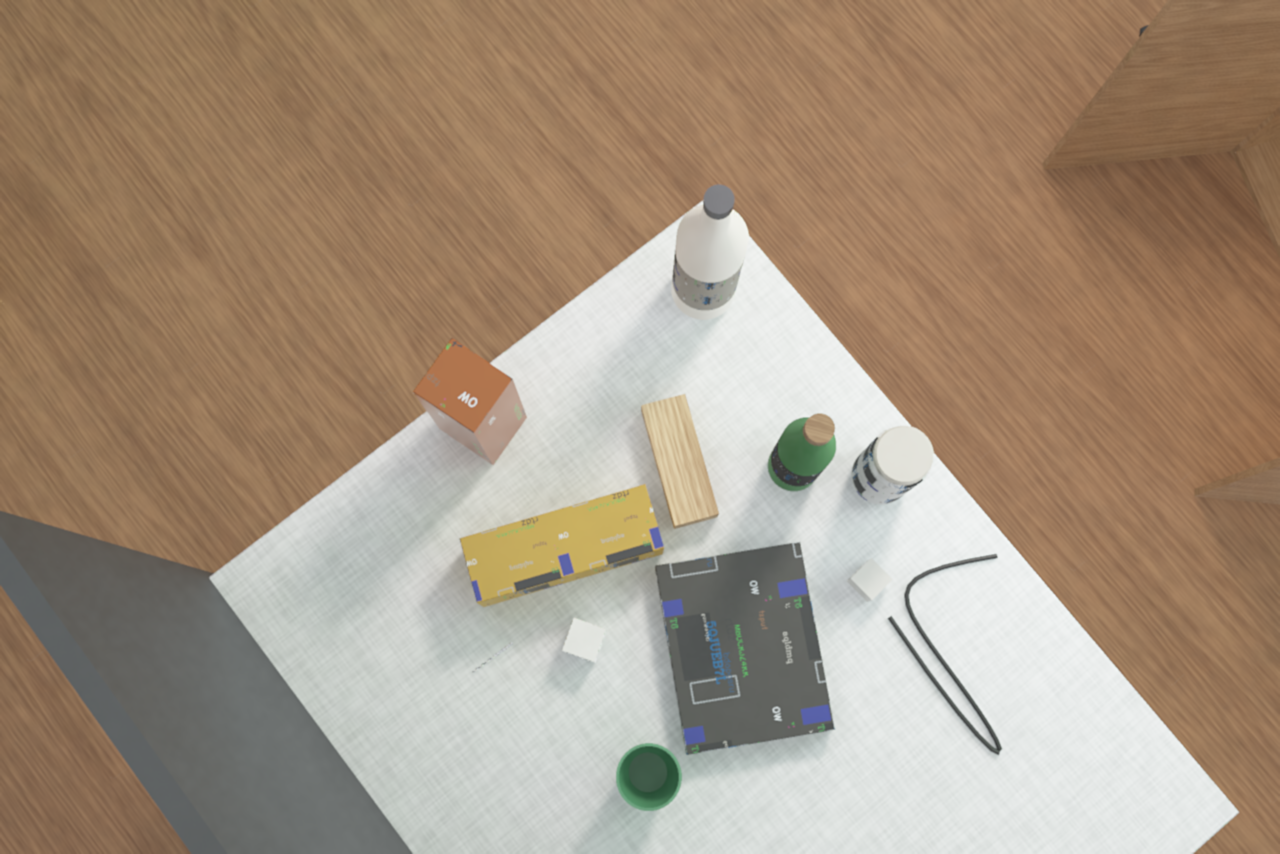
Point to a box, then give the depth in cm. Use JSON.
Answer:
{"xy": [744, 648], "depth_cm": 152.8}

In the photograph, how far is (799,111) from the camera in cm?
267.4

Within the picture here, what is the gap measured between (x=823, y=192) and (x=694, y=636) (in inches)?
52.56

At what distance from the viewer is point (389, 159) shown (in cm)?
265.0

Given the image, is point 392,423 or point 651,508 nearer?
point 651,508

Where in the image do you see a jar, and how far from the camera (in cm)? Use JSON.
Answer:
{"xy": [892, 465], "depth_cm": 144.8}

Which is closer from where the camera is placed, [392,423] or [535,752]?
[535,752]

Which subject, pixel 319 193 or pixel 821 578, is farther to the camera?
pixel 319 193

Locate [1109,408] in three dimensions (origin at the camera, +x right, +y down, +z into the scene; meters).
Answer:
(0.869, -0.034, 2.566)

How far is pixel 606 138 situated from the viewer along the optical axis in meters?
2.661

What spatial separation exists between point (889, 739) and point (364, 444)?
1.313 meters

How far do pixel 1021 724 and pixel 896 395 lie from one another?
109.7cm

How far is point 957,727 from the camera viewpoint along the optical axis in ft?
5.060

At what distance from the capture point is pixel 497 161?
2.650 metres

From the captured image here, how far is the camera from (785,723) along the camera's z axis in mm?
1513

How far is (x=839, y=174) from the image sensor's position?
2.650 metres

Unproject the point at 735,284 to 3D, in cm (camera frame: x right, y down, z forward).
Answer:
(10.6, -15.9, 154.4)

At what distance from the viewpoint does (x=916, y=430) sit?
1.455 meters

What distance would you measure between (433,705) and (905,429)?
601 millimetres
